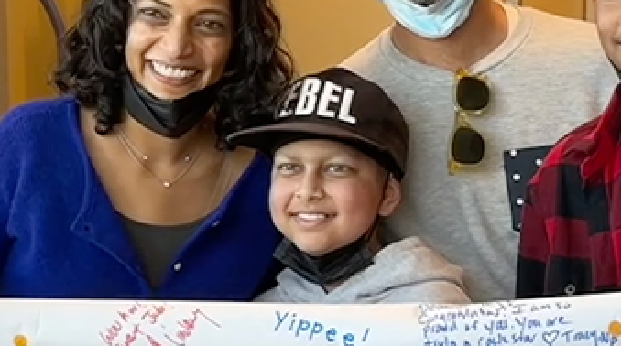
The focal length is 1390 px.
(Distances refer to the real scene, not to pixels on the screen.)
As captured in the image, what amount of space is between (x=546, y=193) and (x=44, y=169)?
0.73 meters

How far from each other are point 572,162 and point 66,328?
72 cm

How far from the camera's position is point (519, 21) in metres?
2.24

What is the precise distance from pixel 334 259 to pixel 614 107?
1.52ft

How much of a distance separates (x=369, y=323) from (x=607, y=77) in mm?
635

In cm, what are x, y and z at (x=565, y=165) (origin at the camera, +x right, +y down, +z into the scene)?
(35, -1, 192)

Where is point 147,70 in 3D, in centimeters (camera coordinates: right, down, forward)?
(-24, -15, 204)

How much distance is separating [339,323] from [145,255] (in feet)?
1.33

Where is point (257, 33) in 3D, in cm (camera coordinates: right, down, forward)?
(-8, -21, 209)

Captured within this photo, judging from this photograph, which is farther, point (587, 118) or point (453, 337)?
point (587, 118)

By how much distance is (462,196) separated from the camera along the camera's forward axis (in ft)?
7.01

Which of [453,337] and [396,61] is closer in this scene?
[453,337]

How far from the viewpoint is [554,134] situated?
212 cm

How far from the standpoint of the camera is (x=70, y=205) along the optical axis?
2.04 metres

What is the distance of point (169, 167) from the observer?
2.12 m

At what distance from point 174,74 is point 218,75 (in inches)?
3.1

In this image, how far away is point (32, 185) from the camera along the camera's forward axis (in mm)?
2038

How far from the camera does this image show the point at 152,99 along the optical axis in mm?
2074

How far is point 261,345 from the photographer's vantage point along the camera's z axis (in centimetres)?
179

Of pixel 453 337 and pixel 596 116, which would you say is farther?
pixel 596 116

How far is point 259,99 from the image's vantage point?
2.12m
